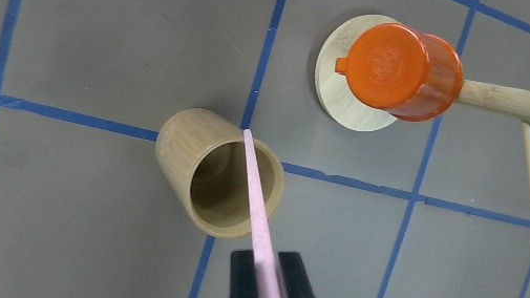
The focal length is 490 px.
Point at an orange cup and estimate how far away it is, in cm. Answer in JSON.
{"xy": [402, 71], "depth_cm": 36.0}
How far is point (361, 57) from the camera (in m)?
0.384
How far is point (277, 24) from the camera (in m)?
0.498
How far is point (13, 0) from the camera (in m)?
0.420
